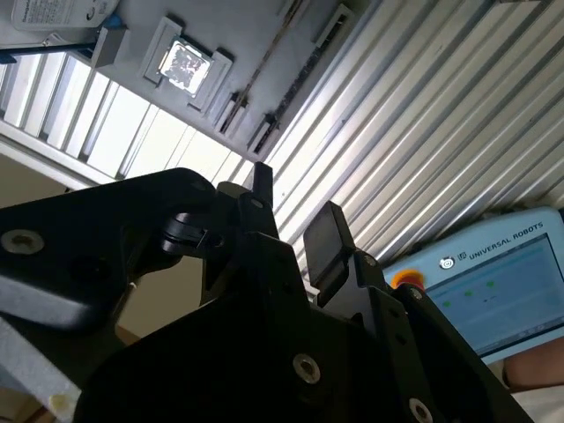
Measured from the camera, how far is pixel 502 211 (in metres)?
0.39

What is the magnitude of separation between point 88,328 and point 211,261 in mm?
44

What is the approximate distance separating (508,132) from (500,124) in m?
0.01

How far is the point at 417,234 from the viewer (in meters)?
0.41

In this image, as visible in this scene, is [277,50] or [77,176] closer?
[277,50]

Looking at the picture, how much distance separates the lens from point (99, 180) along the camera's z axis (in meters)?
0.36

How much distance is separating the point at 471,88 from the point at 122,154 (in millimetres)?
347

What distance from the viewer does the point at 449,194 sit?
38.2cm

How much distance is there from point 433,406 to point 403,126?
12.43 inches

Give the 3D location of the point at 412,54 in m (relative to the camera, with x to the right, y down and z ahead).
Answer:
(0.118, -0.141, 0.311)

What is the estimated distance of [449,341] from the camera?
93 millimetres

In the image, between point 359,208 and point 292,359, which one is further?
point 359,208

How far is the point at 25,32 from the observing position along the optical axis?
0.19 metres

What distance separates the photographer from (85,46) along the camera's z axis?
0.26 m

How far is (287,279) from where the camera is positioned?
0.08m

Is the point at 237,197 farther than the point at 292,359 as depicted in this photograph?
Yes

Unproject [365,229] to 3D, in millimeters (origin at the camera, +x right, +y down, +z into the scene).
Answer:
(97, 22, 403)
